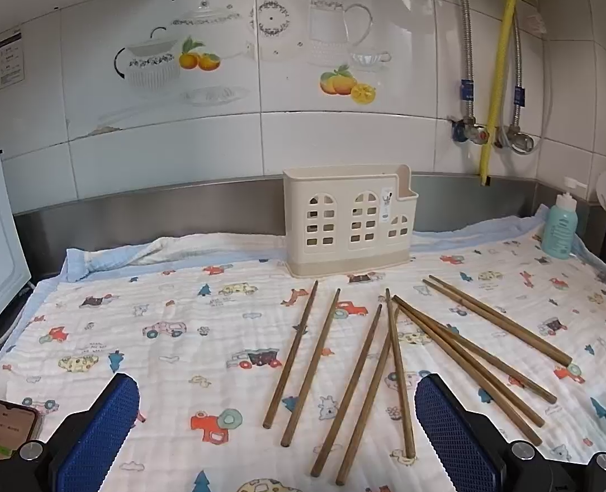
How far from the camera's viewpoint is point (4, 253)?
379 millimetres

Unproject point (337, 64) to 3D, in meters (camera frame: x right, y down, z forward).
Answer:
(0.062, -0.307, 0.524)

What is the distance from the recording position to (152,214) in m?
0.53

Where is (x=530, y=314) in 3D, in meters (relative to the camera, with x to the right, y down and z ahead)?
(0.309, 0.083, 0.385)

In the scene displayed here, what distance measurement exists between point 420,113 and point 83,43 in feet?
1.97

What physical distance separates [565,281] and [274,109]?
57.0 centimetres

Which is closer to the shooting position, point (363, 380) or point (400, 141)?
point (363, 380)

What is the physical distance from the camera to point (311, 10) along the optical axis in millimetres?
477

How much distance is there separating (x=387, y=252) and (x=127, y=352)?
37.6 centimetres

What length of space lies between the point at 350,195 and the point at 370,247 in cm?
8.8

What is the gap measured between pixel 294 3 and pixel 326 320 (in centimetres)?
49.5

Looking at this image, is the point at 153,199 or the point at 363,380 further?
the point at 153,199

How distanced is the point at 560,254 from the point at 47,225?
3.171ft

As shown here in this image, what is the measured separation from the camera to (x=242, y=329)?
37.0 centimetres

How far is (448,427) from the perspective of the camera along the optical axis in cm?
8.2

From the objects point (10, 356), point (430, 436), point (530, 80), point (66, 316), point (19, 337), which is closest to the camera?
point (430, 436)

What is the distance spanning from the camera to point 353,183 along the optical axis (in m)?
0.44

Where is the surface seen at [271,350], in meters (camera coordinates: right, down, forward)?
(-0.031, 0.106, 0.338)

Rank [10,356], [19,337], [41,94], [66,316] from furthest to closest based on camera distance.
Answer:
[41,94] → [66,316] → [19,337] → [10,356]

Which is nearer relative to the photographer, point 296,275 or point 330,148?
point 296,275

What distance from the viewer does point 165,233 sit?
54.3 cm

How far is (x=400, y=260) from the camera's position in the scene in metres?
0.52

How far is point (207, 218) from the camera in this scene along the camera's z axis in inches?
21.63
